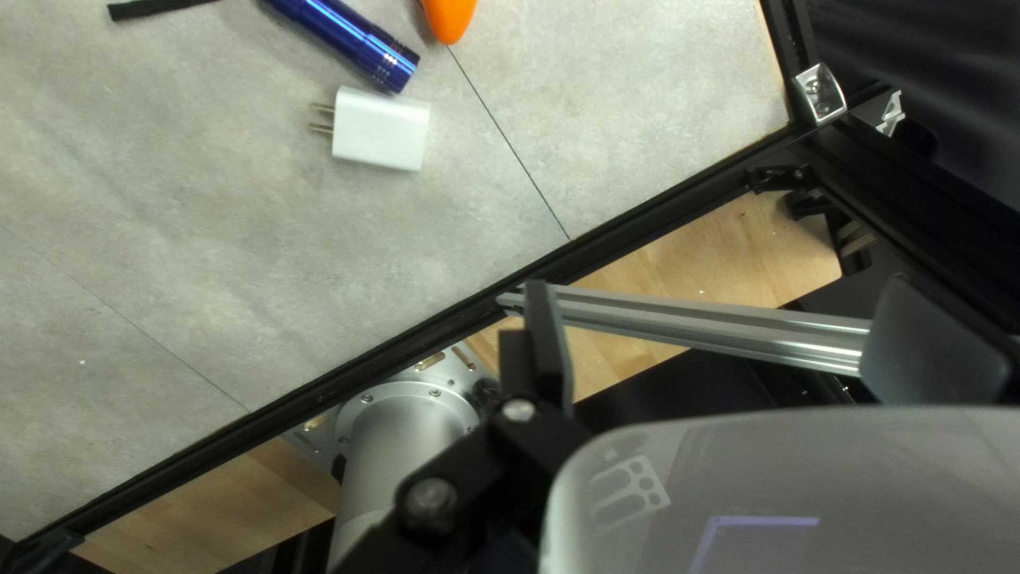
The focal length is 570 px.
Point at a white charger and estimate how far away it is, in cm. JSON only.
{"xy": [377, 130], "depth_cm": 32.5}
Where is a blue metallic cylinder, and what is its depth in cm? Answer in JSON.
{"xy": [356, 28], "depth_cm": 30.1}
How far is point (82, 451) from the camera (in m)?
0.488
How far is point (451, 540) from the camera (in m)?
0.094
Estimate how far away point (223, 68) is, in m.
0.324
